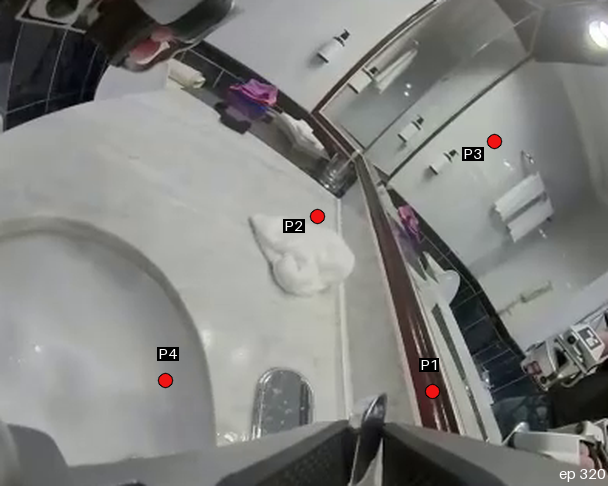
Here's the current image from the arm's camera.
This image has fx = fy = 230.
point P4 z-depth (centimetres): 17.3
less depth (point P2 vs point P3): point P2
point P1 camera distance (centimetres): 15.7
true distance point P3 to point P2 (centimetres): 119.1
